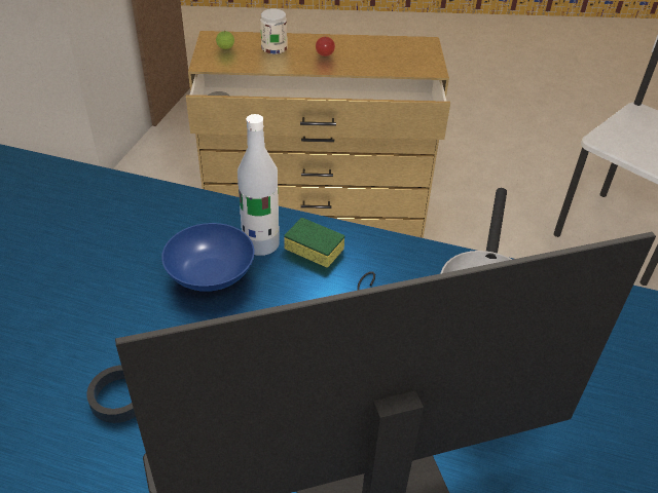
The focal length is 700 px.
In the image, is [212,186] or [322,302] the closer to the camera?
[322,302]

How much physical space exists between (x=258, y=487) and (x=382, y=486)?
6.68 inches

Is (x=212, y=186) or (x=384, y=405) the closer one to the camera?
(x=384, y=405)

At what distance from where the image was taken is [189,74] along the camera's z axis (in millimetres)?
2278

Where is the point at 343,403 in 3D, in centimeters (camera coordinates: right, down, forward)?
(1.8, 18.6, 83.2)

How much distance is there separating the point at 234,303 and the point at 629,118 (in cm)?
198.5

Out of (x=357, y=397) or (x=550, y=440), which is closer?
(x=357, y=397)

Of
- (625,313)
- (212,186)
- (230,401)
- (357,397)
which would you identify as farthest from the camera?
(212,186)

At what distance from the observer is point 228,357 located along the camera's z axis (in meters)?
0.714

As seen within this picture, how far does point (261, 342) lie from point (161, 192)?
93.4 centimetres

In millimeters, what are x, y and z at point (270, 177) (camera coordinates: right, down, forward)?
(-109, -130, 1310)

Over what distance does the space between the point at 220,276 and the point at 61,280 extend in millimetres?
307

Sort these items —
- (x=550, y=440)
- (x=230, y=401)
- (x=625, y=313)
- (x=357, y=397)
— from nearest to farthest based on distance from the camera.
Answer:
(x=230, y=401) → (x=357, y=397) → (x=550, y=440) → (x=625, y=313)

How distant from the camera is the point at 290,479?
0.916 m

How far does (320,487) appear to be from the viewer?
1.050 meters

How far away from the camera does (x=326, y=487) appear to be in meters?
1.050

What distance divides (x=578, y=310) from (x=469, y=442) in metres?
0.268

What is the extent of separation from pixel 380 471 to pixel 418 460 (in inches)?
7.38

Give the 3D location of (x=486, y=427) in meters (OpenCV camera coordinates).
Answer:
(0.220, 0.253, 0.979)

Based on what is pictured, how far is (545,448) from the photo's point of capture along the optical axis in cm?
112.1

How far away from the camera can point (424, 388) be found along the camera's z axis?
2.831 ft

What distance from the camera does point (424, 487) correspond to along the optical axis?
1.055 m

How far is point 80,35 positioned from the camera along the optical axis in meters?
2.658
